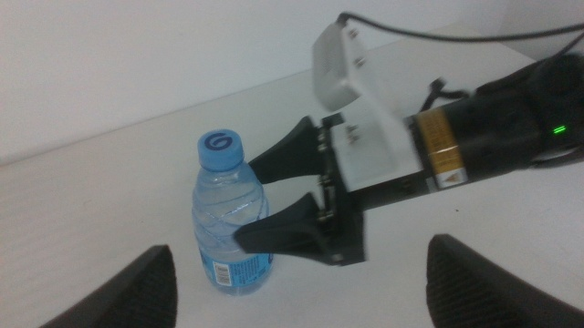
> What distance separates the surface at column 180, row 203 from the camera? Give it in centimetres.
47.1 centimetres
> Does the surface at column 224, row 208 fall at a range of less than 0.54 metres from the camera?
yes
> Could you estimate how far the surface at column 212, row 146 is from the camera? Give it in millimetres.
294 millimetres
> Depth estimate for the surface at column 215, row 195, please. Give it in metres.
0.304 metres
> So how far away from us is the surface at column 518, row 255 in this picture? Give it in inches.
16.2 inches
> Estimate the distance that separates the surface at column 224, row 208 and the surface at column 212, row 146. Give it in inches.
1.9 inches
